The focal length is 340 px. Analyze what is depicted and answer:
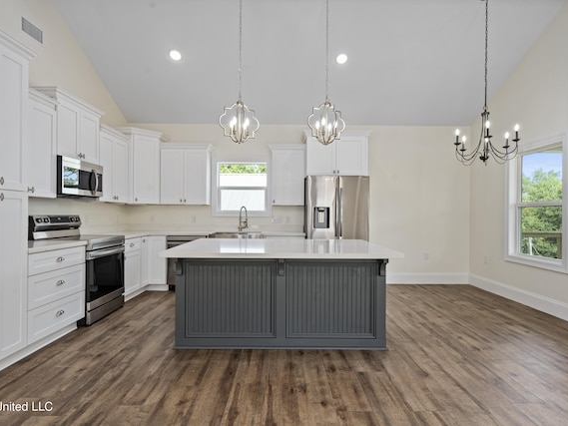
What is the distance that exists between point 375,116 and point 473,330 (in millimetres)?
3672

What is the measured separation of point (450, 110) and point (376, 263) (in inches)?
154

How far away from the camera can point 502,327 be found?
12.1 feet

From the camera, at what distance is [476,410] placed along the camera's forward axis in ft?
6.99

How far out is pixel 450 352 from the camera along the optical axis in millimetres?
3022

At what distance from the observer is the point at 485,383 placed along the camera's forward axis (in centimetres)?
247

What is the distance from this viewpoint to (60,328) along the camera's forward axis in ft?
10.7

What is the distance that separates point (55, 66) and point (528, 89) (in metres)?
6.17

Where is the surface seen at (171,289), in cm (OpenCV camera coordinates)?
(-176, 120, 537)

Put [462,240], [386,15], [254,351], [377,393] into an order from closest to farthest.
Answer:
1. [377,393]
2. [254,351]
3. [386,15]
4. [462,240]

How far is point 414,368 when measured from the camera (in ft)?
8.88

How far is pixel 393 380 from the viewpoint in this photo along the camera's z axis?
251cm

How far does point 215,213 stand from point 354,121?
289cm

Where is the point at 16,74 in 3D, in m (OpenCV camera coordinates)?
(-2.10, -1.09, 2.70)

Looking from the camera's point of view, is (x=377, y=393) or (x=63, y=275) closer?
(x=377, y=393)

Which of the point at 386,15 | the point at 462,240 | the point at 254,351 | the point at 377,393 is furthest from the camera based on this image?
the point at 462,240

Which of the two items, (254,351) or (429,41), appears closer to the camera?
(254,351)

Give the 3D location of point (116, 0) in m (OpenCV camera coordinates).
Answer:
(-2.10, -2.66, 4.32)

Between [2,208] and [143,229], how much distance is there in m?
3.37

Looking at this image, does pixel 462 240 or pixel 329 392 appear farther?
pixel 462 240

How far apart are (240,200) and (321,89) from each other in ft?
7.47

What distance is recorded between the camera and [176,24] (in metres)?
4.57

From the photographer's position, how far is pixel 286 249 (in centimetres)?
296
